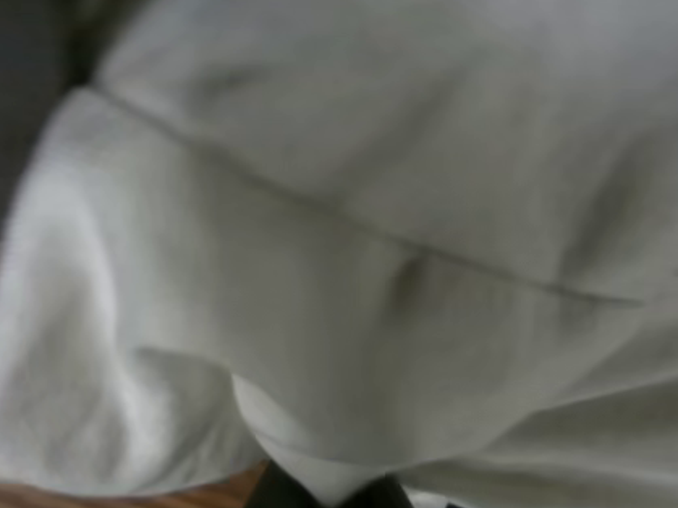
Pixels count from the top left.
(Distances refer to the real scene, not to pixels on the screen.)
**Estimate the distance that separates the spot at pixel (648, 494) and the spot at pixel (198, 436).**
around 0.098 m

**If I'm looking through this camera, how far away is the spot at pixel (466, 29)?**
around 0.074 m

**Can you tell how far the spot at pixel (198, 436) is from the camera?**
around 0.097 m

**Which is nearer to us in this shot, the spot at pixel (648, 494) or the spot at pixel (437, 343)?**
the spot at pixel (437, 343)

